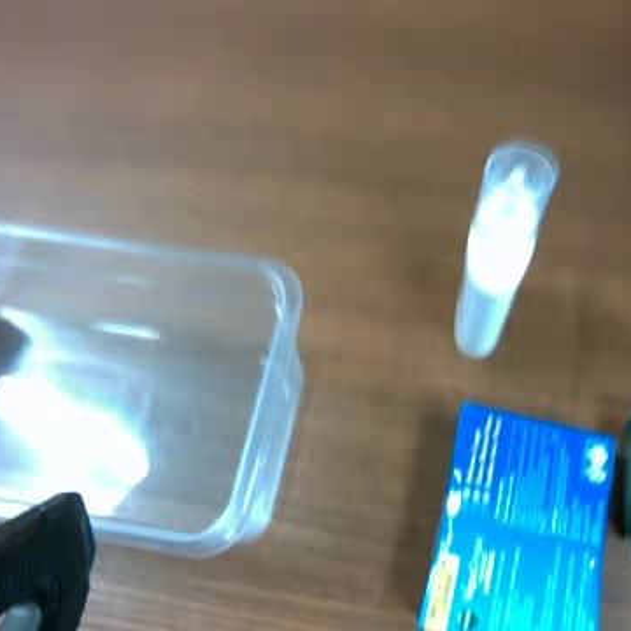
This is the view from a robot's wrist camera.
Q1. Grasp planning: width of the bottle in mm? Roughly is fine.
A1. 29

